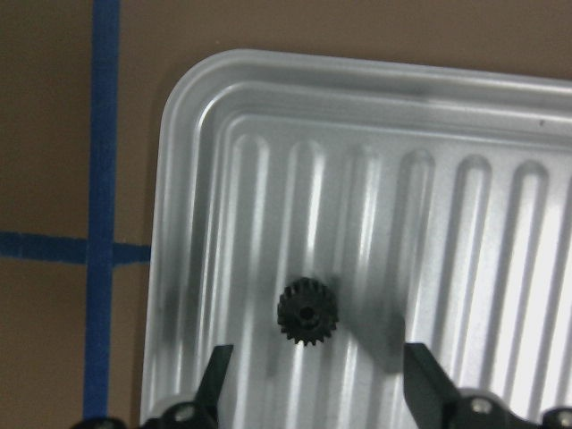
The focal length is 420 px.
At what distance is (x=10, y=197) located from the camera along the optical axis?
6.21 inches

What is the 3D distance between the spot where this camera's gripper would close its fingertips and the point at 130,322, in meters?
0.075

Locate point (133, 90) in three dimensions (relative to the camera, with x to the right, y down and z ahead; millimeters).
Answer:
(-57, -45, 153)

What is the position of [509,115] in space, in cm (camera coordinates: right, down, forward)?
(7.9, -3.5, 14.7)

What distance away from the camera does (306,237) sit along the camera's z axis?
154 mm

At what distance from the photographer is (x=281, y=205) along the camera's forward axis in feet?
0.501

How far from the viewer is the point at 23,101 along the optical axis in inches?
6.07

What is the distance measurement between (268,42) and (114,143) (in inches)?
2.66

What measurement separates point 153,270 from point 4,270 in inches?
2.43

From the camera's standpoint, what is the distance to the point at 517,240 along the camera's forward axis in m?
0.152

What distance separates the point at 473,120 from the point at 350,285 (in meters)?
0.074

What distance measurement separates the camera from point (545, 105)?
146 millimetres

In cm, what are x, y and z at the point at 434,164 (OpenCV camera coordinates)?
(5.3, -1.8, 15.0)

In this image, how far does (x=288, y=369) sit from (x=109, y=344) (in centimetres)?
7.0

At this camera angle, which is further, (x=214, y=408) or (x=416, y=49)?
(x=416, y=49)

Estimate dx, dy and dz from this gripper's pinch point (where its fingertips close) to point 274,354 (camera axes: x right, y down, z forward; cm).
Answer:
(-1.7, -0.4, -0.2)

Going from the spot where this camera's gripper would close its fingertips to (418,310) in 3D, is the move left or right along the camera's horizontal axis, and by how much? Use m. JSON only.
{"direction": "right", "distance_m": 0.037}

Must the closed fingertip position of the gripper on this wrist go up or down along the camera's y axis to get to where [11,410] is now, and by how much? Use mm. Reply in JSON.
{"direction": "down", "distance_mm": 21}

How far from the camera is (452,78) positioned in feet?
0.469

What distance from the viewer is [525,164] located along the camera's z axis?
0.149 metres

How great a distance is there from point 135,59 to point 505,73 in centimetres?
13.3

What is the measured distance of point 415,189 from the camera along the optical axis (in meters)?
0.151

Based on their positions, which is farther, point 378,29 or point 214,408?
point 378,29

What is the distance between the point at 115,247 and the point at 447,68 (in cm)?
13.7
